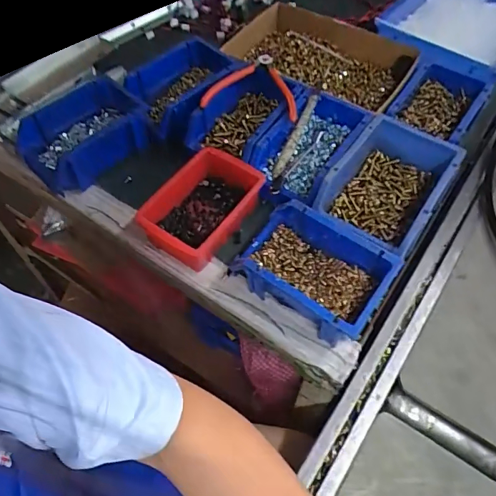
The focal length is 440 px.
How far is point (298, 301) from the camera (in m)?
0.461
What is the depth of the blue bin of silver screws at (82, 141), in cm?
62.2
